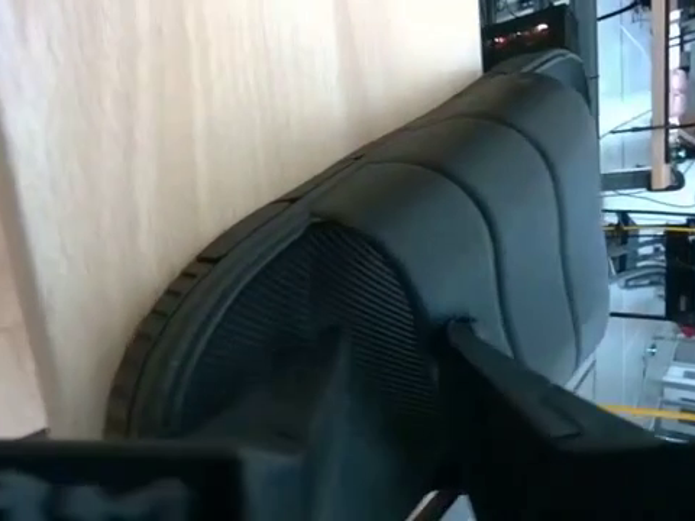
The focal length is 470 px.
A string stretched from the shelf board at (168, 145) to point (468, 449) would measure 3 inches.
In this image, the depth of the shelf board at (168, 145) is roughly 4 inches.
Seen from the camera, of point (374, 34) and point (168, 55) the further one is point (374, 34).
